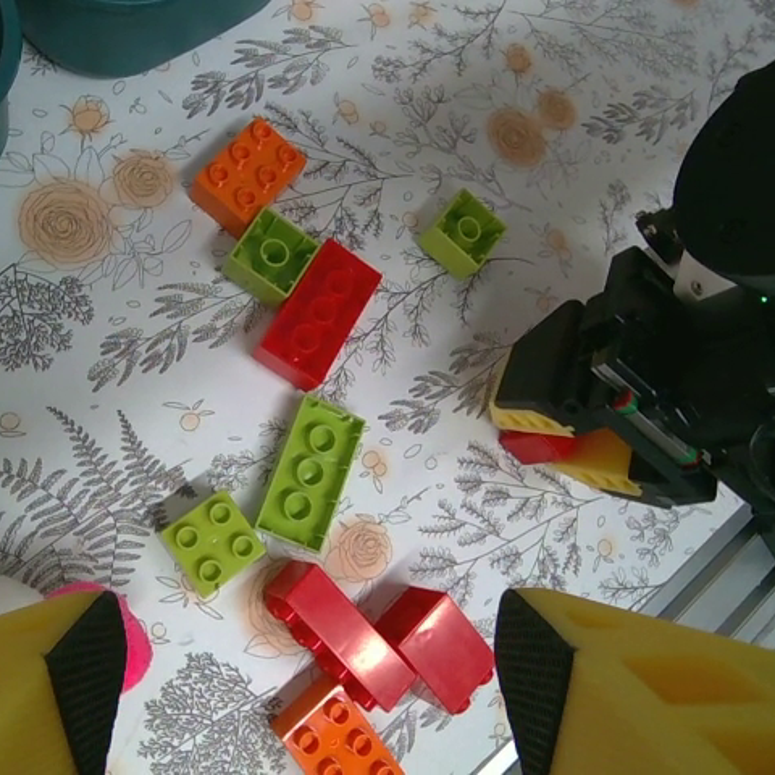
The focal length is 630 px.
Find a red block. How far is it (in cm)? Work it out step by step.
Pixel: (312, 326)
Edges: (283, 376), (354, 257)
Span in the image = √((354 - 283)² + (376 - 257)²) = 139 px
Physical span ≈ 6.6 cm
Distance from the camera = focal length · physical span / span in the image = 630 · 6.6 / 139 = 29.9 cm
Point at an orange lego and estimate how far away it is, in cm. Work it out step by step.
Pixel: (247, 176)
Edges: (210, 215), (282, 138)
Span in the image = √((282 - 210)² + (215 - 138)²) = 105 px
Physical span ≈ 5.1 cm
Distance from the camera = focal length · physical span / span in the image = 630 · 5.1 / 105 = 30.6 cm
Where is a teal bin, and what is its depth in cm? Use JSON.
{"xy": [107, 39], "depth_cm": 25.9}
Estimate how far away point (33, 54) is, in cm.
28.9
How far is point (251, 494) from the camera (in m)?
0.279
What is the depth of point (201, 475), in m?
0.274
